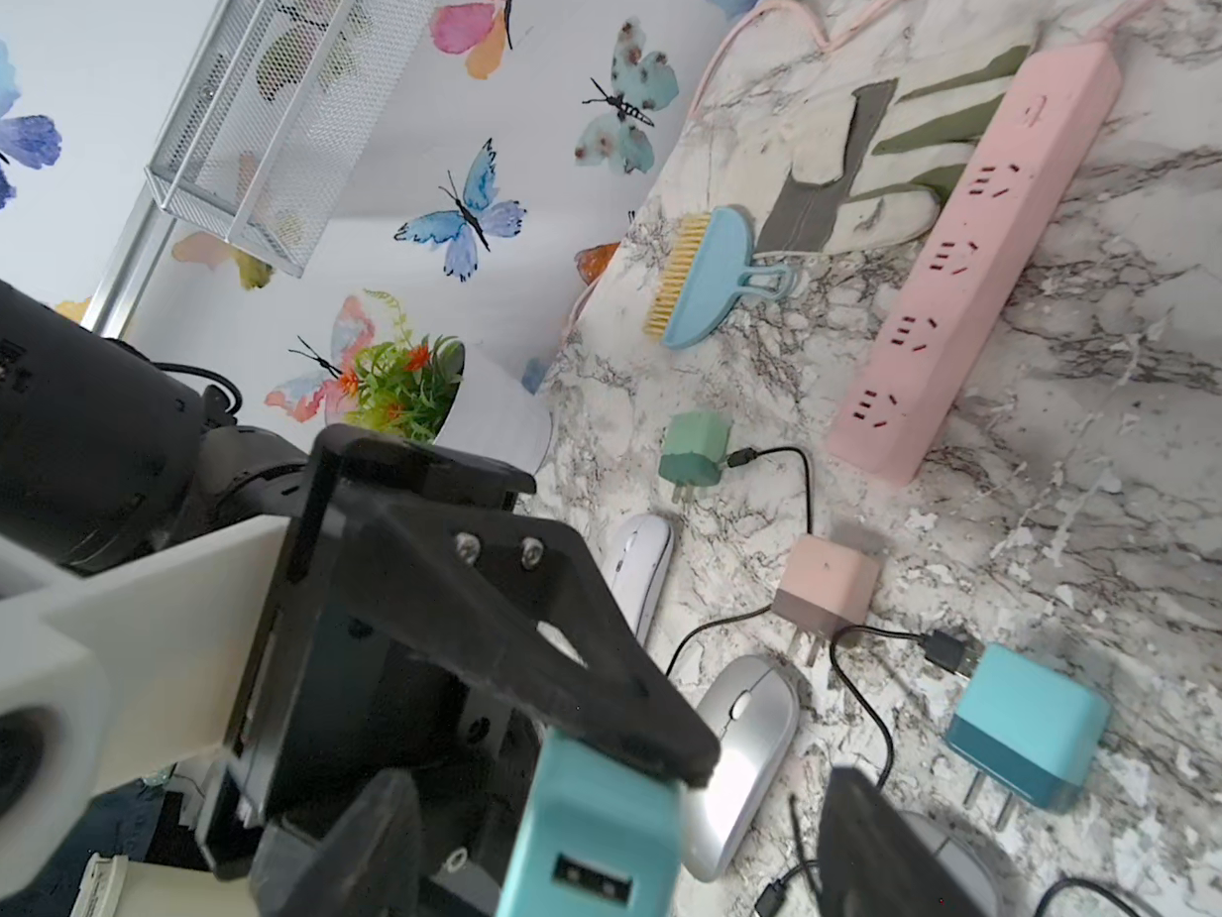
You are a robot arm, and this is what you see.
I'm curious how wide the pink strip is.
Answer:
Approx. 4.8 centimeters
Is the pink strip farther from the camera than the darker teal charger, or is it the other way around?
Answer:
The pink strip
How far do you reckon the darker teal charger located at (1026,729) is from the pink strip located at (980,254)?
Answer:
Approx. 21.0 centimeters
